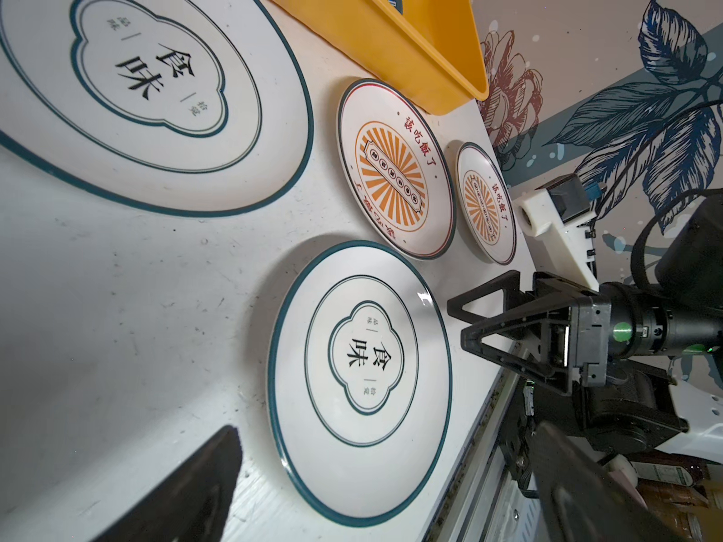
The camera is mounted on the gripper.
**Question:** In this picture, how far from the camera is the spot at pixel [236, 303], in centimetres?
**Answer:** Depth: 18.6 centimetres.

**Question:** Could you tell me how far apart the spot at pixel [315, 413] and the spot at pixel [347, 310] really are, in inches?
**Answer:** Around 2.7 inches.

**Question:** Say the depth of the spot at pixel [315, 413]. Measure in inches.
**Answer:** 7.7 inches.

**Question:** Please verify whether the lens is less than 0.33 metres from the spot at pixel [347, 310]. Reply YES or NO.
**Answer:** YES

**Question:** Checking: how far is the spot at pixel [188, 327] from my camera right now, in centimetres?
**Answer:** Looks like 16.7 centimetres.

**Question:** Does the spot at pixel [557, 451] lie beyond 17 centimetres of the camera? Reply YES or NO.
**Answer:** NO

